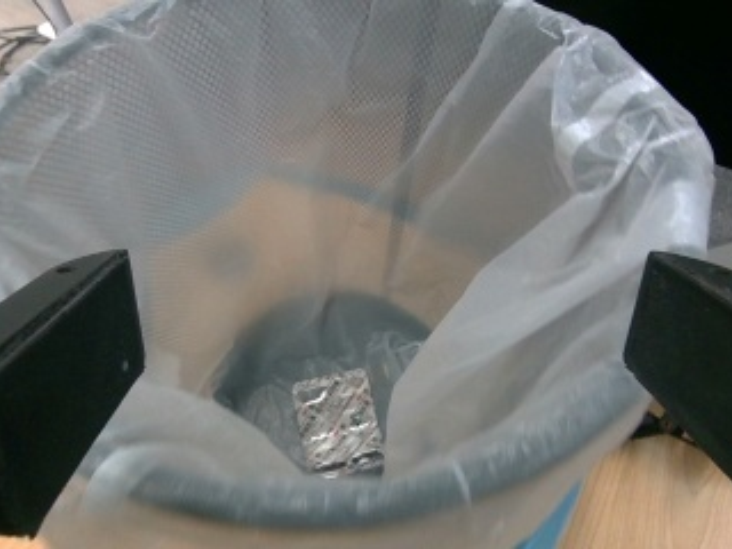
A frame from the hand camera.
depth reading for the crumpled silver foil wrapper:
36.3 cm
